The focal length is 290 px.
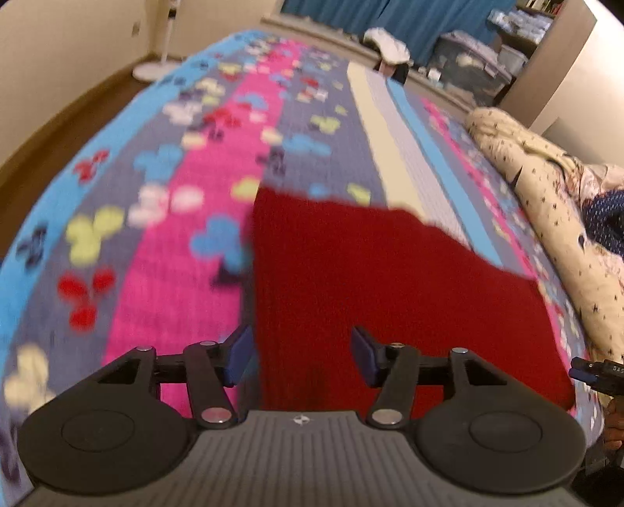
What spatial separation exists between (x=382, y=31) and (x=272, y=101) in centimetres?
181.9

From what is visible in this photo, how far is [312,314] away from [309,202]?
0.152m

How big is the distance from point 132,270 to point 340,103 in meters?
0.696

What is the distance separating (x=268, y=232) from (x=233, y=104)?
1.143 ft

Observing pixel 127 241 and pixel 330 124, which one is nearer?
pixel 127 241

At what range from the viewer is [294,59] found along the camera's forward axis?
86.8 cm

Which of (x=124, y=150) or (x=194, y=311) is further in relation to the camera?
(x=124, y=150)

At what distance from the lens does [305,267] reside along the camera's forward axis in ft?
0.914

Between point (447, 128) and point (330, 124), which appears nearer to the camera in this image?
point (330, 124)

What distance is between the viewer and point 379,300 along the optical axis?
28.8cm

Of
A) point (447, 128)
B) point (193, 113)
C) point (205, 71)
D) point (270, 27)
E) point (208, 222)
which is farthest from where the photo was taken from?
point (270, 27)

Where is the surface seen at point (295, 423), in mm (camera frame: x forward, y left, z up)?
(58, 2, -37)

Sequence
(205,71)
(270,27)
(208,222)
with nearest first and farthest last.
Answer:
(208,222) < (205,71) < (270,27)

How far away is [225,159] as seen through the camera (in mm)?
372

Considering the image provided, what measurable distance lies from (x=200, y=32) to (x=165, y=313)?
2.027 meters

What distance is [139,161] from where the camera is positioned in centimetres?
31.0

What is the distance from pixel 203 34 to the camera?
1.396 metres

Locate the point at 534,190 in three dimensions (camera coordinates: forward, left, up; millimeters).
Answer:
(833, -890, 274)

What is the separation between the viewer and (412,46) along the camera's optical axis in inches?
75.30

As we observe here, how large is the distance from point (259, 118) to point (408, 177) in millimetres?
319

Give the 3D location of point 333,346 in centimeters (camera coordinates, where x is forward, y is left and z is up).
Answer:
(23.8, -2.4, -7.2)

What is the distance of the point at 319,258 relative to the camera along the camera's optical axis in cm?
29.2

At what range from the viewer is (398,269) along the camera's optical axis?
1.079 ft
